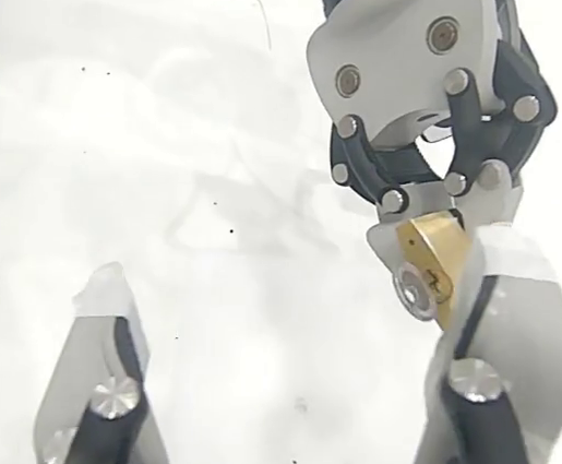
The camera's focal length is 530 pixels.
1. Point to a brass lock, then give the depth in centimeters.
<438, 256>, 17.3 cm
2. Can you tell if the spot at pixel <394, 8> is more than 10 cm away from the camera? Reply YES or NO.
YES.
